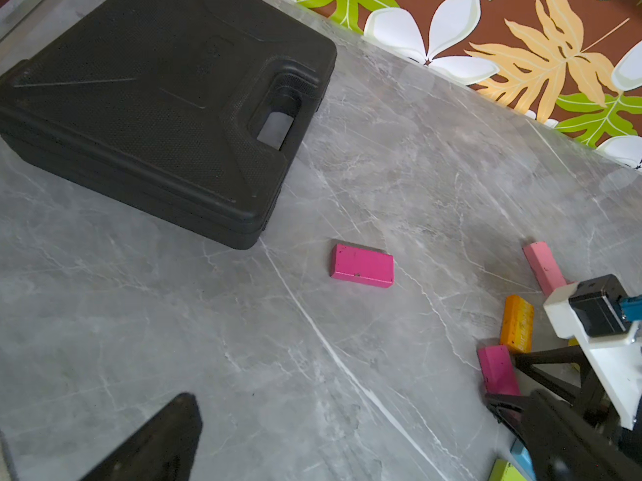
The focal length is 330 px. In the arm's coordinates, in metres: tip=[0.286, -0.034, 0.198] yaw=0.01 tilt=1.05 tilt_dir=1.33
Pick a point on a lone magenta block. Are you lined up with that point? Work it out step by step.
Lone magenta block: pixel (362, 265)
Spot straight below the gripper: (260, 425)
Error right in the picture ≈ 0.073 m
Error up in the picture ≈ 0.123 m
Picture right, in the arm's axes = (cos(yaw), sin(yaw)) = (cos(0.01), sin(0.01)) = (1.000, 0.010)
Picture up, in the arm's axes = (-sin(yaw), cos(yaw)) = (-0.010, 1.000)
Move = error right × picture right + error up × picture up = 0.073 × (1.000, 0.010) + 0.123 × (-0.010, 1.000) = (0.072, 0.124) m
Goal = tip + move = (0.286, -0.034) + (0.072, 0.124) = (0.358, 0.090) m
Length of the move = √(0.072² + 0.124²) = 0.143 m
Lined up (within 0.02 m)? 0.143 ≥ 0.02, so no
